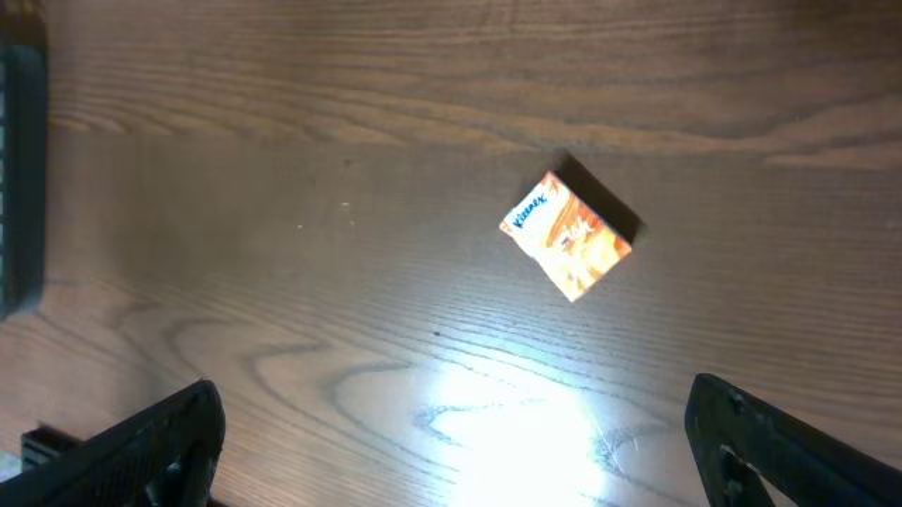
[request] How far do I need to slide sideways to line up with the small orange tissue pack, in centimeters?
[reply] 6.9 cm right
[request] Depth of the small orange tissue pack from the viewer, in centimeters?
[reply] about 29.5 cm
